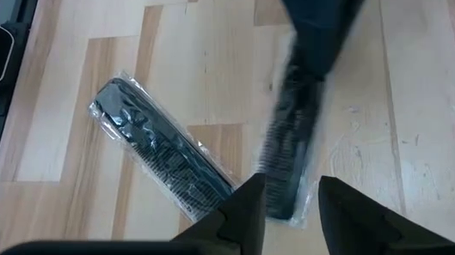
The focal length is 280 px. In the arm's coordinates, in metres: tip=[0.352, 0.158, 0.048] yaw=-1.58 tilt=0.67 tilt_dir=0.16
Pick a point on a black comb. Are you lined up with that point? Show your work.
Black comb: at (287, 148)
Where the gripper would land if it went straight down: (296, 196)
Offset right in the image: about -0.004 m
Offset up in the image: about 0.030 m
Image right, in the arm's axes = (cos(yaw), sin(yaw)) = (cos(-1.58), sin(-1.58)) = (-0.009, -1.000)
Image up, in the arm's axes = (-sin(yaw), cos(yaw)) = (1.000, -0.009)
Move = offset right * image right + offset up * image up = -0.004 * (-0.009, -1.000) + 0.030 * (1.000, -0.009) = (0.030, 0.004) m
Goal = tip + move = (0.352, 0.158) + (0.030, 0.004) = (0.382, 0.162) m
Length of the move = sqrt(0.030^2 + 0.004^2) = 0.030 m
Lined up (within 0.02 m)? 0.030 >= 0.02, so no
